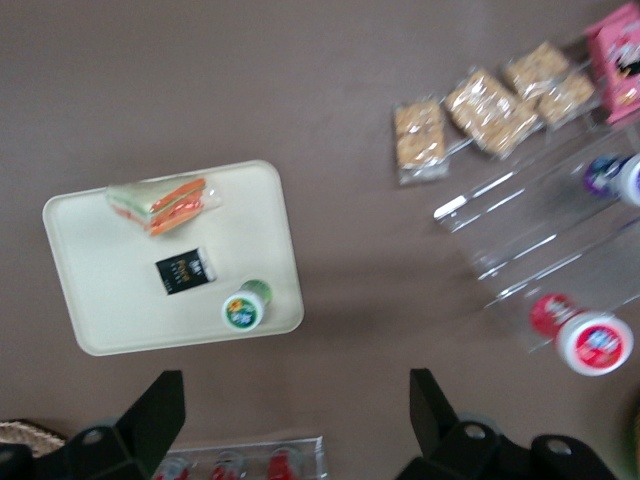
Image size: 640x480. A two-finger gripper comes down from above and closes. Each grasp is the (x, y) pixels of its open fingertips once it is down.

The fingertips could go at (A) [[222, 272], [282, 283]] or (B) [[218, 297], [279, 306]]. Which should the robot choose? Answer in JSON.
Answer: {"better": "B", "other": "slips"}

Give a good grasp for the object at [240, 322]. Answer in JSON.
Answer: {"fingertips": [[227, 288], [269, 321]]}

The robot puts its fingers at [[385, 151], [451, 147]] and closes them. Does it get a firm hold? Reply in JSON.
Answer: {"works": true}

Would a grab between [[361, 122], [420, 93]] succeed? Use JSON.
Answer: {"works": false, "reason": "slips"}

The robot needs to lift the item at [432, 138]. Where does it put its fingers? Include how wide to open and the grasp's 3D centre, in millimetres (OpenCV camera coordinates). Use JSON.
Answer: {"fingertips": [[388, 144], [446, 137]], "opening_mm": 79, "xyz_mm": [128, -137, 531]}

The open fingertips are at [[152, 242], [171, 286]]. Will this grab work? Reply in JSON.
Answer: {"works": false, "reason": "finger_hits_object"}

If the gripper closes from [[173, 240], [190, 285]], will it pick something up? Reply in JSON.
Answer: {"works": false, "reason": "blocked"}

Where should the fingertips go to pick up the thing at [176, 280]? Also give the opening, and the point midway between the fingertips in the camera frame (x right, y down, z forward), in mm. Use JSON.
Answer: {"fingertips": [[179, 246], [197, 290]], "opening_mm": 74, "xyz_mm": [-209, 43, 594]}

